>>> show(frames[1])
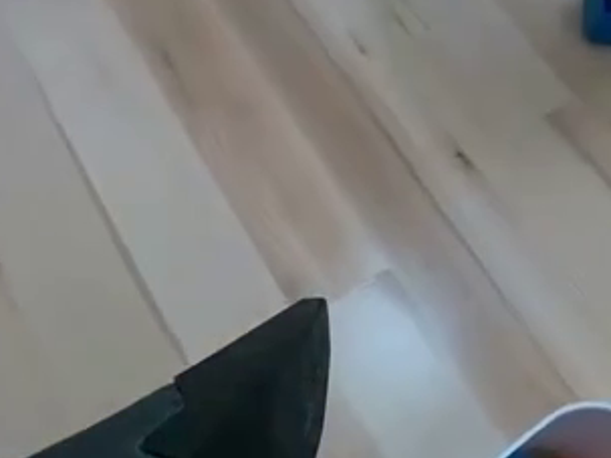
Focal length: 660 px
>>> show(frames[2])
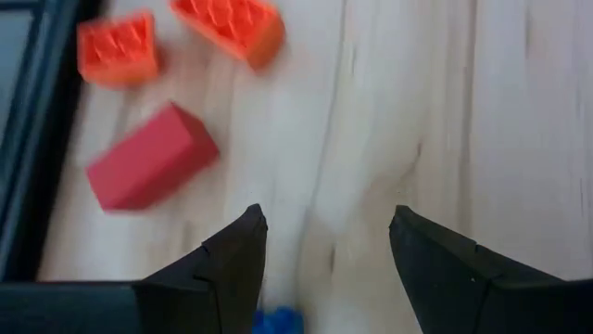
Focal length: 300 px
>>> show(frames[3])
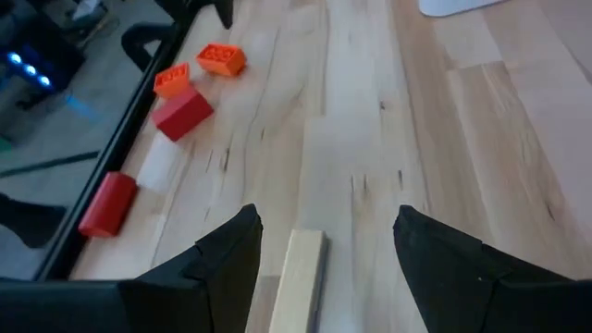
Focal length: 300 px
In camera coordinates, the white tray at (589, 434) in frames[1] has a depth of 187 mm.
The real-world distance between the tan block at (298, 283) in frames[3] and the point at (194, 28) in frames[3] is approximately 467 mm.
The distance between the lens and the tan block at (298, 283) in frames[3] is 191 mm.
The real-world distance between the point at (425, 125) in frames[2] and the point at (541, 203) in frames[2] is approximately 64 mm.
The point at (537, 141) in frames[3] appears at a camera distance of 204 mm.
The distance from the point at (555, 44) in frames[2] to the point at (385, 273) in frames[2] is 144 mm.
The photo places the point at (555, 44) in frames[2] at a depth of 151 mm.
